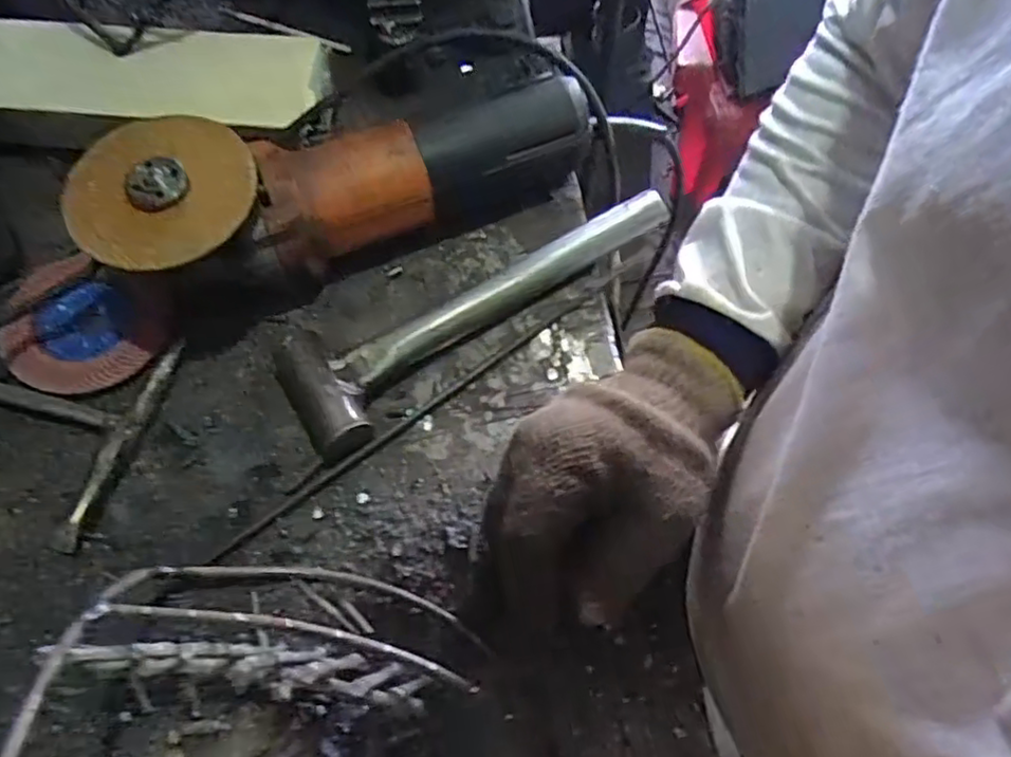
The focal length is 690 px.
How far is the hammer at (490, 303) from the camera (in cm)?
41.2
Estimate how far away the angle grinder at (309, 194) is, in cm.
40.4
